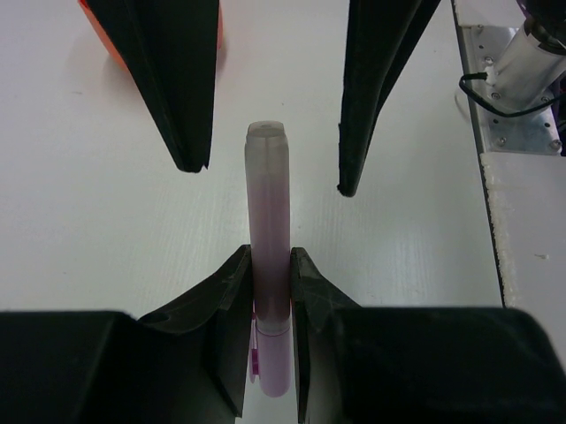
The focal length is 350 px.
Of the two, the point at 256,396 and the point at 434,45, which is closest to the camera?
A: the point at 256,396
B: the point at 434,45
A

Of the two, the point at 26,382 and the point at 541,247, which is closest to the camera?
A: the point at 26,382
B: the point at 541,247
A

Of the two, the point at 113,287 and the point at 262,220, which is closest to the camera?
A: the point at 262,220
B: the point at 113,287
A

How far is the point at 240,183 from me, looking through this camera?
A: 67.6 centimetres
B: 36.9 centimetres
C: 20.2 centimetres
D: 11.0 centimetres
B

Find the real distance, not the image one, between the point at 113,287 and the point at 240,183.
A: 30.9 centimetres
B: 16.0 centimetres
B

